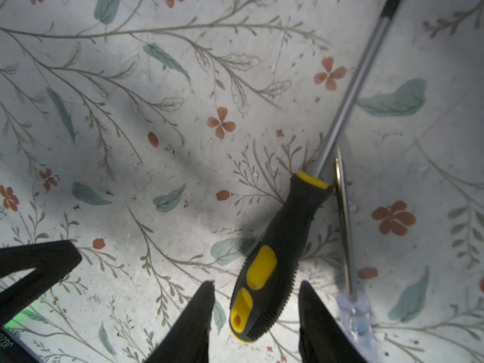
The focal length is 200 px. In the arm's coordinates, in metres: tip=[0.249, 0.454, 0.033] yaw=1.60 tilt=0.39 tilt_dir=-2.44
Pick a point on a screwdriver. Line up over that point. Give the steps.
Screwdriver: at (263, 286)
Where the gripper would land: (253, 293)
Gap right in the picture ≈ 0.005 m
Gap up in the picture ≈ 0.004 m
Picture right, in the arm's axes = (cos(yaw), sin(yaw)) = (cos(1.60), sin(1.60)) = (-0.029, 1.000)
Picture up, in the arm's axes = (-sin(yaw), cos(yaw)) = (-1.000, -0.029)
Move = gap right × picture right + gap up × picture up = 0.005 × (-0.029, 1.000) + 0.004 × (-1.000, -0.029) = (-0.004, 0.005) m
New position = tip + move = (0.249, 0.454) + (-0.004, 0.005) = (0.245, 0.459) m
Length of the move = √((-0.004)² + 0.005²) = 0.006 m
Lined up to begin with (within 0.02 m)? 0.006 < 0.02, so yes
